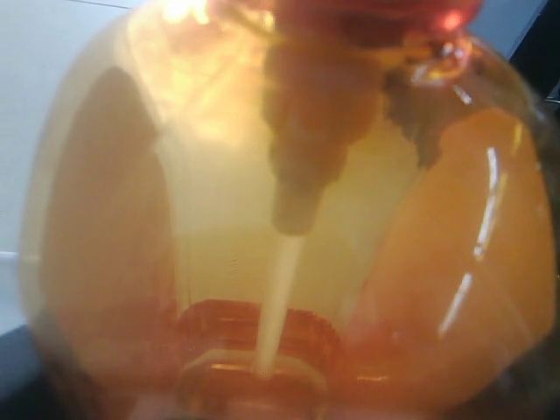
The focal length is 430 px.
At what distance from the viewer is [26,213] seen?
0.889ft

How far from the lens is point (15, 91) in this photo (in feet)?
1.171

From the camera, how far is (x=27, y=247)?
254mm

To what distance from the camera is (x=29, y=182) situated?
28.9 centimetres

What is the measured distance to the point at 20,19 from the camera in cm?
44.1

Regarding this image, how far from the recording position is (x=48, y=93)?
361mm

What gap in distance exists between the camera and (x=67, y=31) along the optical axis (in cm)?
43.5

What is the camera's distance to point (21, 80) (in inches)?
14.51
